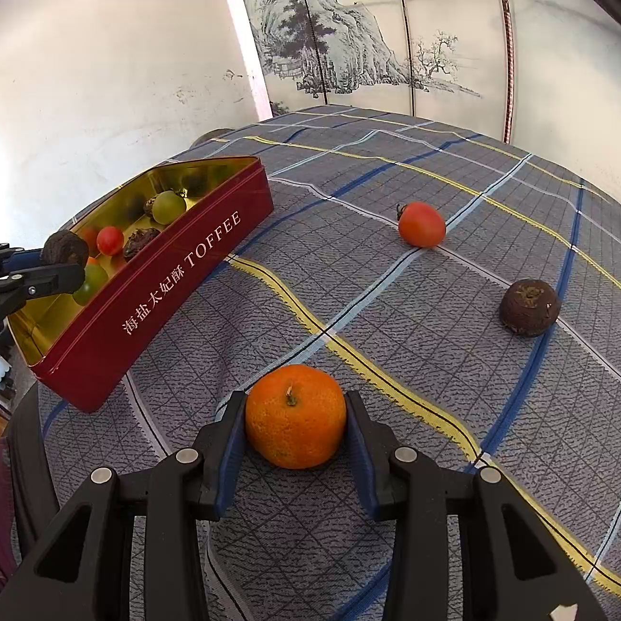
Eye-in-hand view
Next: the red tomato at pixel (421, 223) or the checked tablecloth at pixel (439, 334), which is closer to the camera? the checked tablecloth
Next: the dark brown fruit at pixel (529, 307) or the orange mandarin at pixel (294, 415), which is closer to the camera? the orange mandarin
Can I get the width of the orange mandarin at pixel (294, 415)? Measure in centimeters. approx. 4 centimeters
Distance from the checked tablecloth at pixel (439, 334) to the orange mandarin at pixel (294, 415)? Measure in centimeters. approx. 9 centimeters
